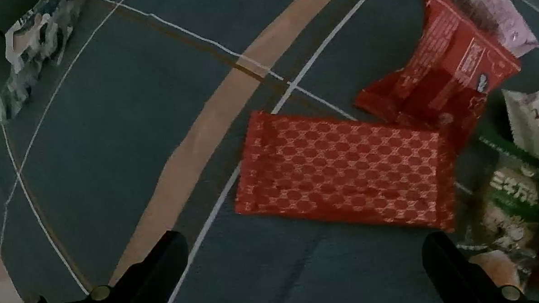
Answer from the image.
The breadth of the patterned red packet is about 5.4 cm.
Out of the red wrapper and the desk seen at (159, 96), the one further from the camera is the desk.
